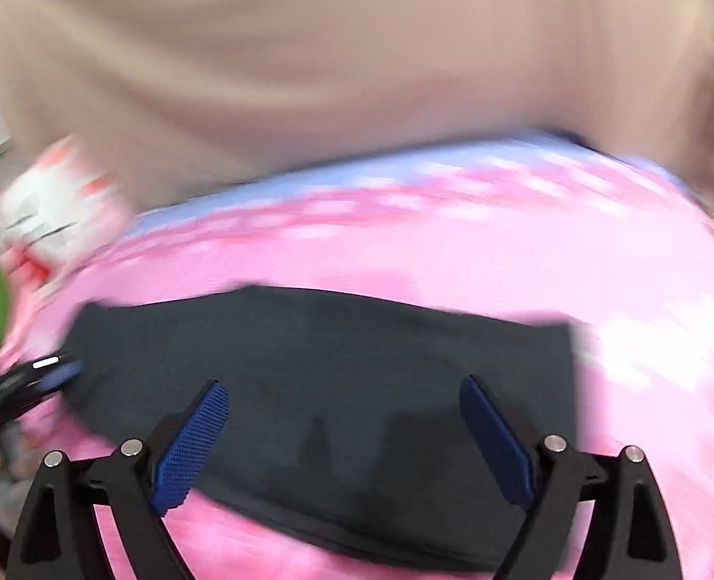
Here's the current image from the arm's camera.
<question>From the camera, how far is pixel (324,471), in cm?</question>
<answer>It's 17.4 centimetres away.</answer>
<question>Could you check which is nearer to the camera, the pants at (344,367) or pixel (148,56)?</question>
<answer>The pants at (344,367), I think.</answer>
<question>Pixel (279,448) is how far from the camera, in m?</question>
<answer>Around 0.191 metres.</answer>
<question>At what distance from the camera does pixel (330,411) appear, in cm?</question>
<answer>20.7 centimetres.</answer>
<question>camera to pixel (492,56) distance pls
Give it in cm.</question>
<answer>32.9 centimetres or so.</answer>
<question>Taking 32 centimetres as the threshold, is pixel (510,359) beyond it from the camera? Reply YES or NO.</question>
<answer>NO</answer>
